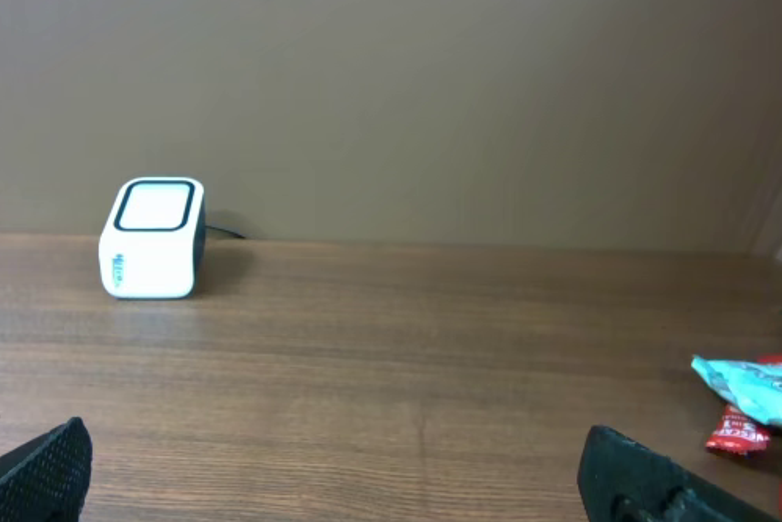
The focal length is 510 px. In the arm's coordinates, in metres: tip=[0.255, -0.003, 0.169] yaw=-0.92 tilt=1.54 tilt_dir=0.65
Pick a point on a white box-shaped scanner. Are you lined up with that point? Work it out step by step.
White box-shaped scanner: at (154, 231)
Spot straight below the gripper: below the picture
Error right in the picture ≈ -0.174 m
Error up in the picture ≈ 0.382 m
Picture right, in the arm's axes = (cos(yaw), sin(yaw)) = (cos(-0.92), sin(-0.92)) = (0.606, -0.796)
Picture up, in the arm's axes = (-sin(yaw), cos(yaw)) = (0.796, 0.606)
Move = error right * picture right + error up * picture up = -0.174 * (0.606, -0.796) + 0.382 * (0.796, 0.606) = (0.199, 0.370) m
Target = tip + move = (0.255, -0.003) + (0.199, 0.370) = (0.454, 0.367) m
Distance to move = sqrt(0.199^2 + 0.370^2) = 0.420 m
Lined up (within 0.02 m)? 0.420 >= 0.02, so no
